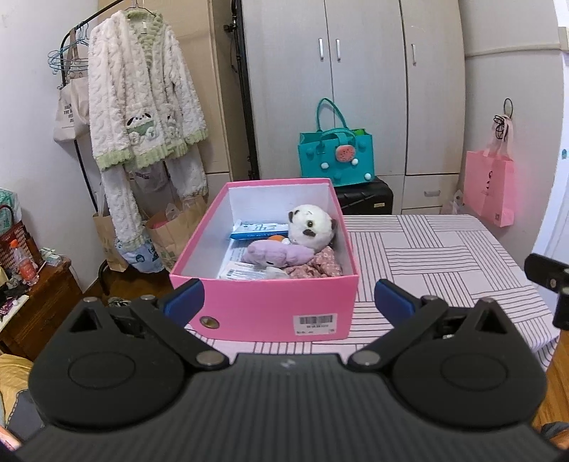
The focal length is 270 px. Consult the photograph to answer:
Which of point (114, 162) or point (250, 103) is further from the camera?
point (250, 103)

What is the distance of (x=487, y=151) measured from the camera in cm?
87.6

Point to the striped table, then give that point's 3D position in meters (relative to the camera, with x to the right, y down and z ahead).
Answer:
[445, 256], at (0.297, 0.070, 0.431)

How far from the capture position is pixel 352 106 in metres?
1.071

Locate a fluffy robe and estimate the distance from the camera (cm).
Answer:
(142,107), 79.8 cm

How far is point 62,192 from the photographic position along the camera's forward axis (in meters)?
1.009

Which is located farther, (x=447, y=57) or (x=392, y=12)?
(x=447, y=57)

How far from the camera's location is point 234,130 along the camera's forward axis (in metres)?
1.318

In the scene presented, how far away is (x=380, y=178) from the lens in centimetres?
122.9

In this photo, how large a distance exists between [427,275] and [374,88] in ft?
3.067

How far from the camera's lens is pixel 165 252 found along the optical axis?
3.640ft

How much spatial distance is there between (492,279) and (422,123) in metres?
0.969

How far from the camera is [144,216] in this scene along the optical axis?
145.4 centimetres

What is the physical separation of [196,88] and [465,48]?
139.3 cm

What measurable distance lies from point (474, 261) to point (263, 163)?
97.6cm

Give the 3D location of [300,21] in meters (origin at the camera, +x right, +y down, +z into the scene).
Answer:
(0.060, -0.835, 0.896)

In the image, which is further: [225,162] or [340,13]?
[225,162]

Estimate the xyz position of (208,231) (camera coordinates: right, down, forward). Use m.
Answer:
(-0.122, 0.020, 0.402)

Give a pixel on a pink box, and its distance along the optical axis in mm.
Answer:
(263, 306), 274 mm

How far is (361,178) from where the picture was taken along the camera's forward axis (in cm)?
104.7

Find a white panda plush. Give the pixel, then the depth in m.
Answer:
[311,227], 0.402 m

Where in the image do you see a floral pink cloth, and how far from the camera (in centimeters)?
(317, 267), 37.9 centimeters

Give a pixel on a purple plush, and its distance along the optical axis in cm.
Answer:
(279, 254), 38.4 cm
